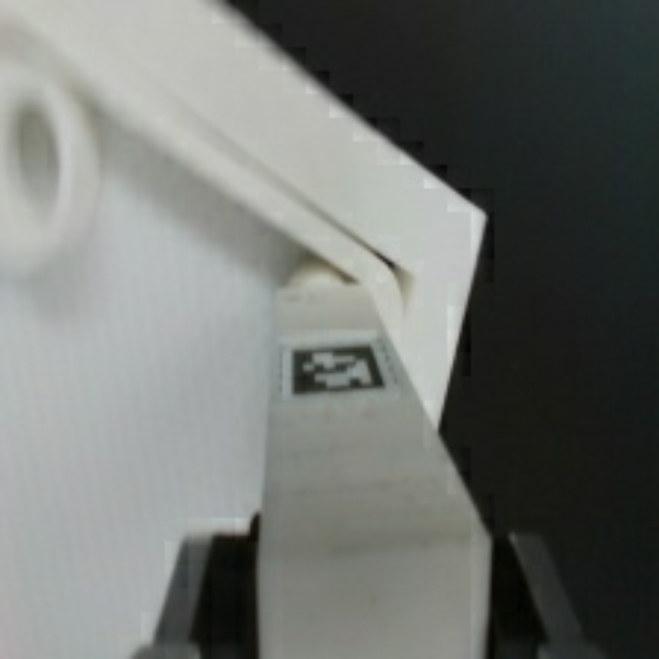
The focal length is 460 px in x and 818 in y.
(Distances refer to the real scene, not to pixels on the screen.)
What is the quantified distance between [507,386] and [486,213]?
44 mm

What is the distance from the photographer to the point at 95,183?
16.6cm

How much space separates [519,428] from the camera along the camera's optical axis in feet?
0.678

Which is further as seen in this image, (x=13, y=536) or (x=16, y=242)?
(x=13, y=536)

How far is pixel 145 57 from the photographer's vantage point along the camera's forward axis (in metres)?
0.145

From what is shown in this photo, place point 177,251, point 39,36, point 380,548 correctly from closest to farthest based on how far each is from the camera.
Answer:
point 380,548 < point 39,36 < point 177,251

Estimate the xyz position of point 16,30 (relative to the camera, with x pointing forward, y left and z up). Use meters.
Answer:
(0.139, 0.095, 0.049)

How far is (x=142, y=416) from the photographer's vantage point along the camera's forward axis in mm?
184

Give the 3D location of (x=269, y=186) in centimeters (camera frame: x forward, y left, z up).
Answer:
(15.4, 2.2, 2.6)

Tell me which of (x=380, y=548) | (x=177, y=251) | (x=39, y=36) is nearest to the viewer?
(x=380, y=548)

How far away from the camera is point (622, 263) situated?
0.670ft

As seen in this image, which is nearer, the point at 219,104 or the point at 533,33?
the point at 219,104

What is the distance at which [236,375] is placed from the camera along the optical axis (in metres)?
0.186

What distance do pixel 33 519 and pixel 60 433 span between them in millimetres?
23

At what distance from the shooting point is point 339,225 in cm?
16.0

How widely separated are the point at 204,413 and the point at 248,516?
0.031 meters

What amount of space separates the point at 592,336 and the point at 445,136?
0.278 ft

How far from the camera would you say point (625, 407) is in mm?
212

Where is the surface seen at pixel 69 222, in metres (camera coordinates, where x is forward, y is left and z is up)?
(0.151, 0.086, 0.019)

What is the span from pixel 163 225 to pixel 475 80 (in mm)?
127

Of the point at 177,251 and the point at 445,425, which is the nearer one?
the point at 177,251

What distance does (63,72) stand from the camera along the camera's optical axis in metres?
0.145

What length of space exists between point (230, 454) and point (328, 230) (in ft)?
0.229
